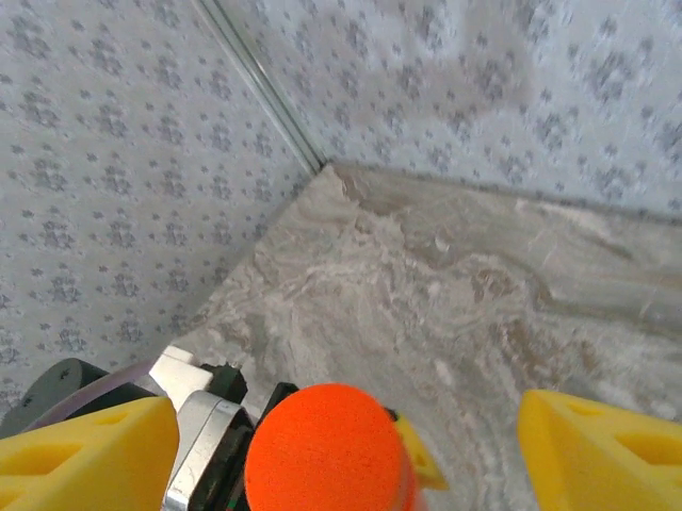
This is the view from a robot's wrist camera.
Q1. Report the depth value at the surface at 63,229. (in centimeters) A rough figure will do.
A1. Around 61 centimeters.

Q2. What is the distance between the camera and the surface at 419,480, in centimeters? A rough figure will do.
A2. Estimated at 19 centimeters.

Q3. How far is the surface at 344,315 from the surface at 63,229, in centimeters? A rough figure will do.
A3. Looks like 44 centimeters.

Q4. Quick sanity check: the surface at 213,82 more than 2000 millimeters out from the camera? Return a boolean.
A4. False

